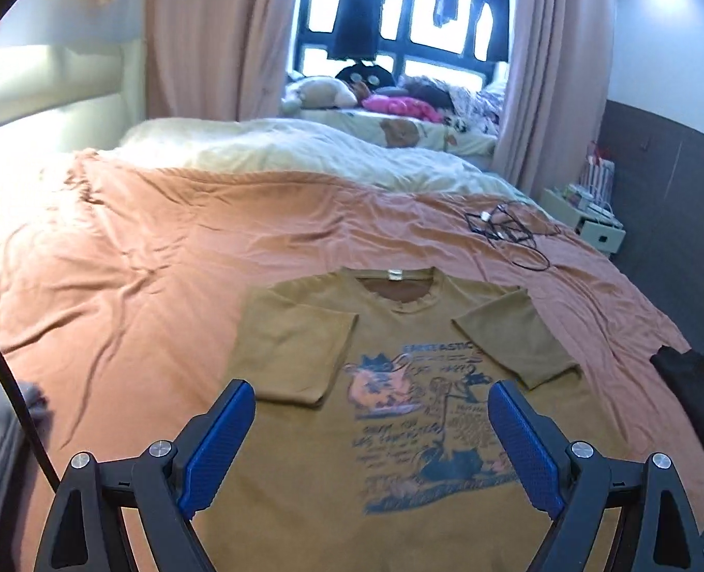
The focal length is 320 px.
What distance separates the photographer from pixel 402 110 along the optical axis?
4.807 ft

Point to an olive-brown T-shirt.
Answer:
(407, 430)

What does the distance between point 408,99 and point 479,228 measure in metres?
1.088

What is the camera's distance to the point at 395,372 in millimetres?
402

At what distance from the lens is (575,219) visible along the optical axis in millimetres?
1232

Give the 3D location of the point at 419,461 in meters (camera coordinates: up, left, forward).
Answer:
(-0.186, -0.070, 0.296)

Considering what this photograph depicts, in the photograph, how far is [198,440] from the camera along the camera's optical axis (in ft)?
0.246

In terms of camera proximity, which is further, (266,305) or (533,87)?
(533,87)

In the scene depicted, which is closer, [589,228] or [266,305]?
[266,305]

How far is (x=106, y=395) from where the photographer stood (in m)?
0.304

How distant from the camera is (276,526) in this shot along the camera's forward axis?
225 millimetres

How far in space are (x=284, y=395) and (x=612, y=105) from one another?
215.5 centimetres

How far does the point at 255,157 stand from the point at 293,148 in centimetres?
12.6

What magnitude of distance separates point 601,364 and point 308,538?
0.526 meters

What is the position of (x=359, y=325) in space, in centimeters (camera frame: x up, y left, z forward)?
(-6.0, -1.1, 47.7)

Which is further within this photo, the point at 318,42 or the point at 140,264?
the point at 318,42

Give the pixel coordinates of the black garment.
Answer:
(697, 388)

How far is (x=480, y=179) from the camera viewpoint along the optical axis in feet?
3.232

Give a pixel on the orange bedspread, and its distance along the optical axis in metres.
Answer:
(159, 244), 0.627 metres

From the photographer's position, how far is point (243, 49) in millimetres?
1023
